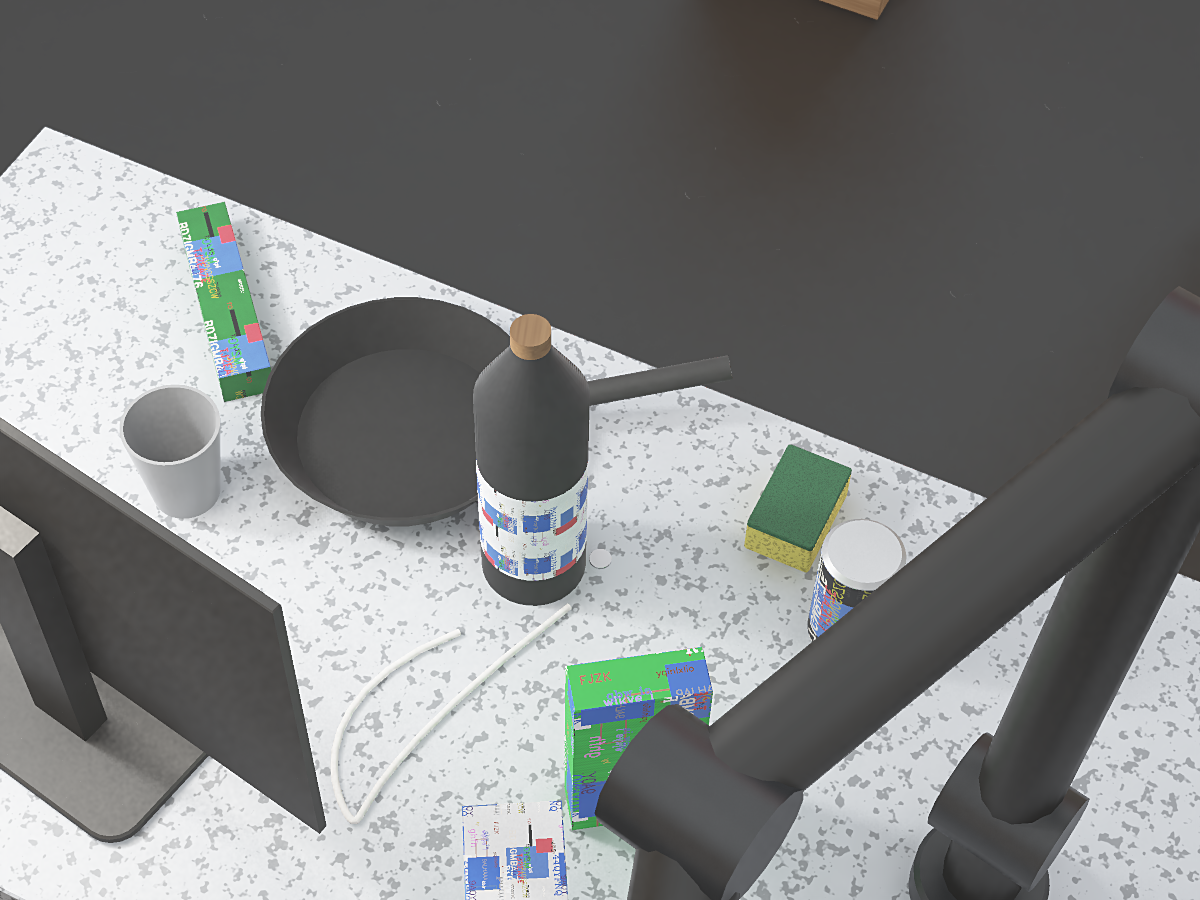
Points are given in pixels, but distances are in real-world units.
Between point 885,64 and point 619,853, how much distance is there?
1.662 metres

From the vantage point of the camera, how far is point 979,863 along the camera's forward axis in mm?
1488

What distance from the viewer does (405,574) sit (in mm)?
1747

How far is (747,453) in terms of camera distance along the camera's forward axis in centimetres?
182.6

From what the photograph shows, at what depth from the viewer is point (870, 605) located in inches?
44.53

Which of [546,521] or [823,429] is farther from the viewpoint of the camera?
[823,429]

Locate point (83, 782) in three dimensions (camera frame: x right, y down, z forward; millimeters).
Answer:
(-401, 258, 1620)

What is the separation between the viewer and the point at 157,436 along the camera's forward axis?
1.767 m

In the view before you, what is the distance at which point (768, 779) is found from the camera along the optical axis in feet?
3.637

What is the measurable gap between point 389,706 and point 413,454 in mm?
245

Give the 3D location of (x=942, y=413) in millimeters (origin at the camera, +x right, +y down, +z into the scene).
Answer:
(430, -46, 2615)

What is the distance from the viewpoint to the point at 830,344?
2.675 meters

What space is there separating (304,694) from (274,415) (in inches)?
10.24

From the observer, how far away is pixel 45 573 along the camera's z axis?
1465 millimetres

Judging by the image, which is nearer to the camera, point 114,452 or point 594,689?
point 594,689

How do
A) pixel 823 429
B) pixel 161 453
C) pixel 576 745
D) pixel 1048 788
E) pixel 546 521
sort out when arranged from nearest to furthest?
pixel 1048 788, pixel 576 745, pixel 546 521, pixel 161 453, pixel 823 429

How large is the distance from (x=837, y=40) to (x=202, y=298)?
1.403 meters
